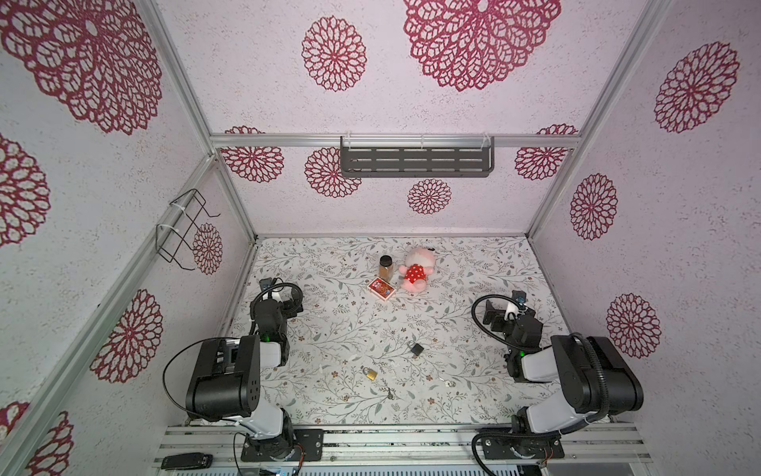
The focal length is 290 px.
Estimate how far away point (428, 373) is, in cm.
87.5
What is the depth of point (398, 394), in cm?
83.6
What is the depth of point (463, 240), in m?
1.226
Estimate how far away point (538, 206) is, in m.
1.176
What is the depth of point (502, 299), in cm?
80.4
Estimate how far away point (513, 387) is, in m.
0.851
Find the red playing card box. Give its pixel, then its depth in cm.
(380, 286), 105.1 cm
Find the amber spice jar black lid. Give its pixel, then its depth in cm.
(385, 267), 102.2 cm
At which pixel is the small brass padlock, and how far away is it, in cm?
(371, 374), 86.2 cm
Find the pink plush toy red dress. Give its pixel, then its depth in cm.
(420, 263), 106.3 cm
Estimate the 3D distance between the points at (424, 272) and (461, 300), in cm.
16.2
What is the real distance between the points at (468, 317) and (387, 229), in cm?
49.7
